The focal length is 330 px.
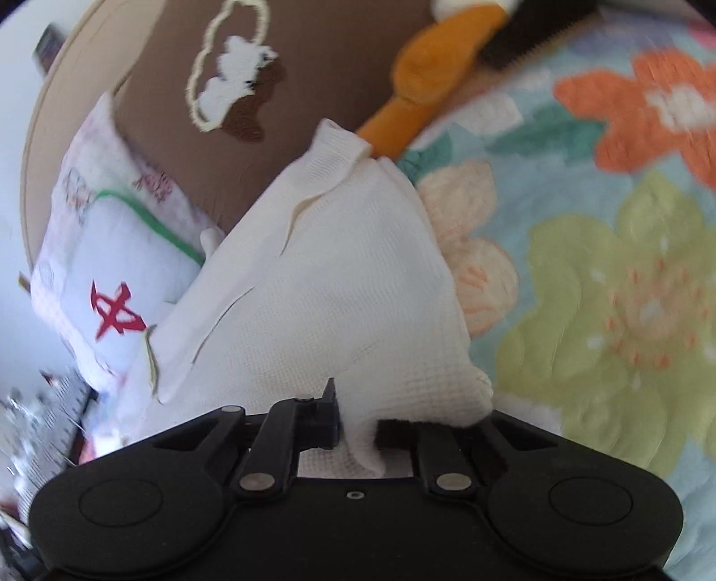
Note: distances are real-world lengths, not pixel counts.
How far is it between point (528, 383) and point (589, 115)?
0.166 m

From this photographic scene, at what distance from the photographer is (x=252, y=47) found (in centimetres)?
22.8

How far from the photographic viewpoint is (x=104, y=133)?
353mm

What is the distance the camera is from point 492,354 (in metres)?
0.122

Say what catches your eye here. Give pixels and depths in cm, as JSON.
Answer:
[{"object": "brown embroidered pillow", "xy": [193, 103], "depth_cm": 27.3}]

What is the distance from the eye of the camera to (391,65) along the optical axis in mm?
252

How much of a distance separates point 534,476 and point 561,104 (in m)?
0.219

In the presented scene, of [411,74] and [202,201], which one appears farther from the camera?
[202,201]

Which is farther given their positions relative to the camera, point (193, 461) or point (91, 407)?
point (91, 407)

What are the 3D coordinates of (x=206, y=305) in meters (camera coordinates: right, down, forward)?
(-0.127, -0.003, 0.267)

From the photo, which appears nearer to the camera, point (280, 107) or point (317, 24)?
point (317, 24)

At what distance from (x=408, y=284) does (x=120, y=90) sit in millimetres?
557

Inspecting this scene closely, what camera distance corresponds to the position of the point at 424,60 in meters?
0.135

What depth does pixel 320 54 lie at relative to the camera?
23.4 cm

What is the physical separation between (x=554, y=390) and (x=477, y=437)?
4.3cm

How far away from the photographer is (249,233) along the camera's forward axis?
254 mm

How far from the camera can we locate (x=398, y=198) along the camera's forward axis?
0.187m

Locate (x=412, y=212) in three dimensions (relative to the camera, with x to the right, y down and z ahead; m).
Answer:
(0.032, -0.053, 0.174)
